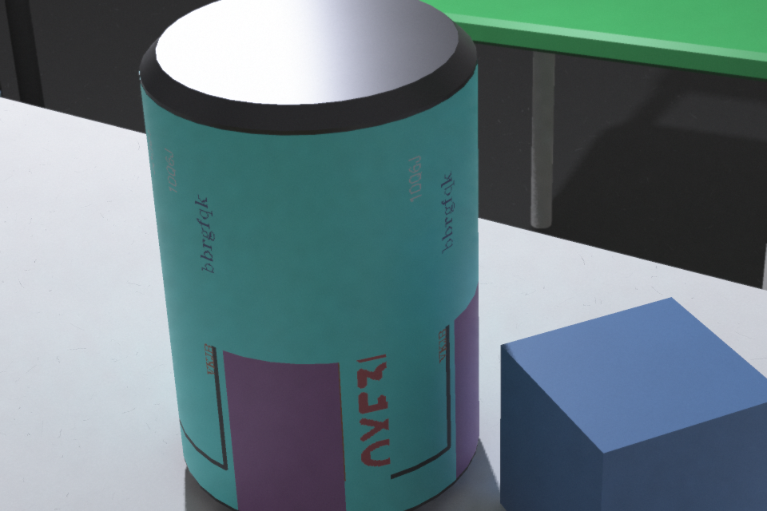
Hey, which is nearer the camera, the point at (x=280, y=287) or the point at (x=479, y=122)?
The point at (x=280, y=287).

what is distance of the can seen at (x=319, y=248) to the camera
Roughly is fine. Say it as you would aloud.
Thirty-five centimetres.

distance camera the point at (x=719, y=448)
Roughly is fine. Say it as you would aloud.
Thirty-five centimetres.

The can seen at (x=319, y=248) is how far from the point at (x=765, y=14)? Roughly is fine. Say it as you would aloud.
One hundred forty-two centimetres.

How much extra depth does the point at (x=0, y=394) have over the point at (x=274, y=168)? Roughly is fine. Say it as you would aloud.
Eleven centimetres.

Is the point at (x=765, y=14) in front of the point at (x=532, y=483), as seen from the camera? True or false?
False.

